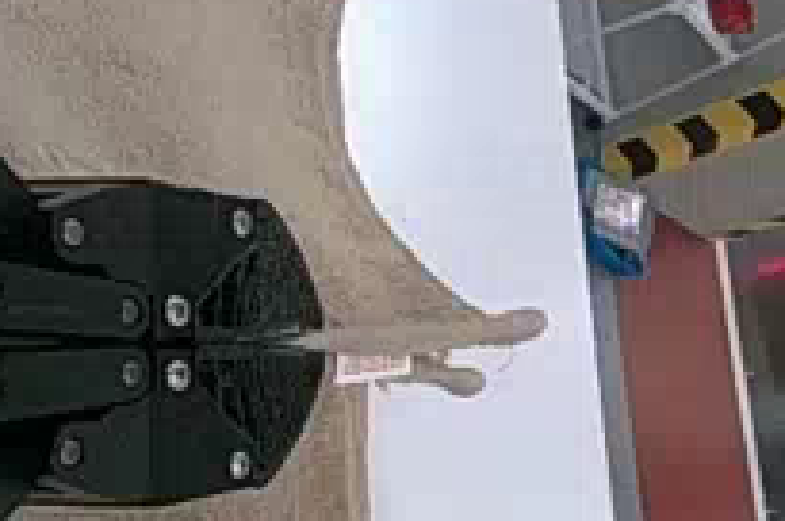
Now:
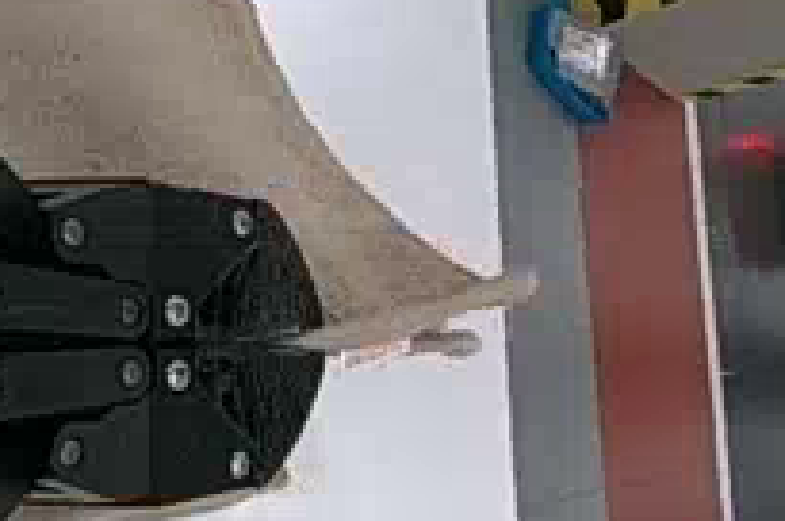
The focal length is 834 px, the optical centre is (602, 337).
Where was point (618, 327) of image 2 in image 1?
[661, 472]
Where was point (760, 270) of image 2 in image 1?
out of view
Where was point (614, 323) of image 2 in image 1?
[658, 469]
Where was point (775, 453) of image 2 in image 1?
out of view
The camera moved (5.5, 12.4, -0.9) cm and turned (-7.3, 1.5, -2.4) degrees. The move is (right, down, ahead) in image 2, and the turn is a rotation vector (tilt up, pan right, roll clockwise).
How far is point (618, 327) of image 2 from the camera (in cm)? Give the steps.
In image 1: (661, 472)
Lens distortion: small
With the camera's turn undone = (661, 472) rotated by (7.3, -1.5, 2.4) degrees = (635, 366)
Parallax in y = 366 - 327 = 39 px
Pixels from centre = 366 - 337 = 29 px
Depth = (focal length × move down - pixels from centre × move ahead) / parallax = (834 × 12.4 - 29 × (-0.9)) / 39 = (10341.6 - (-26.1)) / 39 = 10367.7 / 39 = 265.8 cm
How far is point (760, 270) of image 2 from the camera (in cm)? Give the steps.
In image 1: out of view, so can't triangulate
Depth by eye ≈ 398.3 cm
